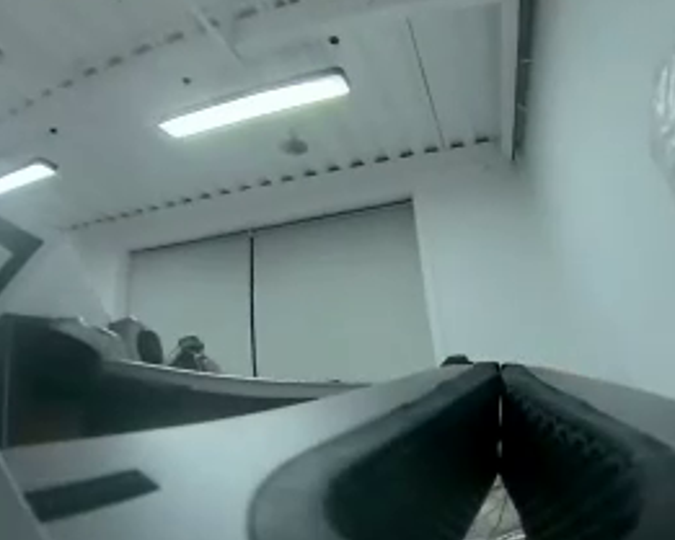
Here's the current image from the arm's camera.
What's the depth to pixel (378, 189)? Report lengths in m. 3.46 m
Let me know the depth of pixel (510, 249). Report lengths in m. 2.82 m
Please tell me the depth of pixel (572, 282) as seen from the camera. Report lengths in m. 2.04 m
